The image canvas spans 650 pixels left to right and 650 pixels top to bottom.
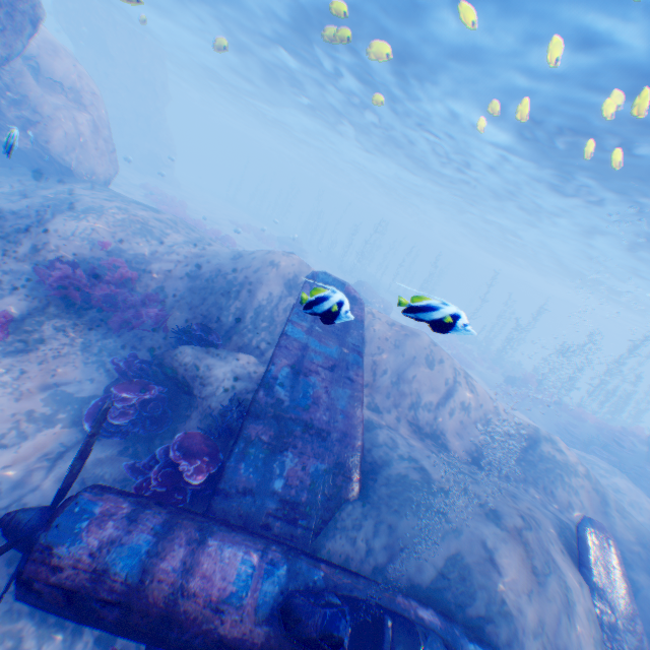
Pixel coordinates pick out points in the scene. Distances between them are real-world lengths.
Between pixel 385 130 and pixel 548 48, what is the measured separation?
59.0ft

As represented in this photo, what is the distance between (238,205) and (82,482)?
55977mm

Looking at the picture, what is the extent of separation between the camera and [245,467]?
18.9 feet

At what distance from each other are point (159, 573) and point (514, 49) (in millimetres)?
16202

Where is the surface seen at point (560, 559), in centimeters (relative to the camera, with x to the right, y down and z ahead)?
(413, 411, 571)

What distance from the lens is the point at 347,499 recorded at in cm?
614

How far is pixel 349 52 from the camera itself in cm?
1633

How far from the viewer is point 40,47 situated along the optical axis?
13711 millimetres

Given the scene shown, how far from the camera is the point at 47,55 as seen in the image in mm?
13906

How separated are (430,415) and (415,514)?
12.6ft

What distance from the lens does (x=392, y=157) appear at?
30734 mm

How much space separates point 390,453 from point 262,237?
29414mm

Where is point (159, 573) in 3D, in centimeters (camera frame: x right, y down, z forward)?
(-195, 293, 383)

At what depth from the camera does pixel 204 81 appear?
1622 inches

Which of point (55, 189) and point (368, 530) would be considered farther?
point (55, 189)

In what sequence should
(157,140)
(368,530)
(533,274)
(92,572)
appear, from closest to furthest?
(92,572), (368,530), (157,140), (533,274)

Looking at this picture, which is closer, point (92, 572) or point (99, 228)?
point (92, 572)

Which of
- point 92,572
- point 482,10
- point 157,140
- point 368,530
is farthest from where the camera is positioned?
point 157,140

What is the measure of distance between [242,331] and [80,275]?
4685 mm

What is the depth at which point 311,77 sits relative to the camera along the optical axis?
72.4 ft

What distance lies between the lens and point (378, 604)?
4.91m

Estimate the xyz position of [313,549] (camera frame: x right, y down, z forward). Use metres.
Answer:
(-0.20, 3.83, 5.54)

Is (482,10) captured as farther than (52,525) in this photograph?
Yes
